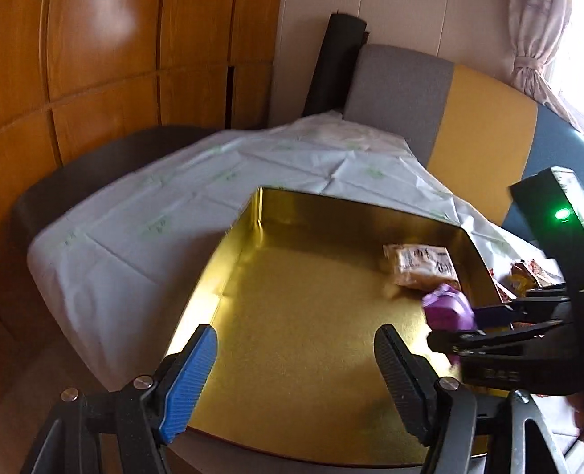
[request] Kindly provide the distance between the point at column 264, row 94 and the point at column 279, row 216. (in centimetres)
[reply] 119.4 cm
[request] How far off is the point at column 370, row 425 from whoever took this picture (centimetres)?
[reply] 16.3 cm
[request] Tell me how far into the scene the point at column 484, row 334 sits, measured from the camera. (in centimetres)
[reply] 13.0 cm
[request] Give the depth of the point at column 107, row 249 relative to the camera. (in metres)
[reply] 0.284 m
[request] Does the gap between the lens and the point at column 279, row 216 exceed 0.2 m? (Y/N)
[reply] Y
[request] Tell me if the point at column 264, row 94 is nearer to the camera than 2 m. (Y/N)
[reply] Y
